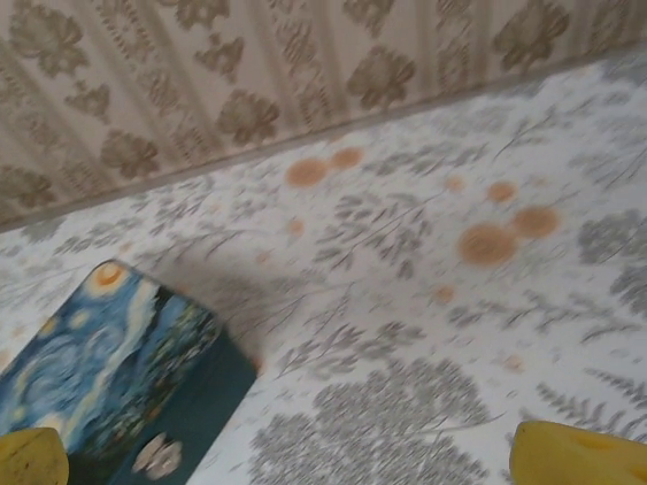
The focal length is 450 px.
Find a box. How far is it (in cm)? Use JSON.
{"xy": [135, 372], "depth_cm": 27.2}
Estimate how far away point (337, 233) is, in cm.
38.4
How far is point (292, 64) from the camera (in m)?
0.432
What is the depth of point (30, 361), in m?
0.301
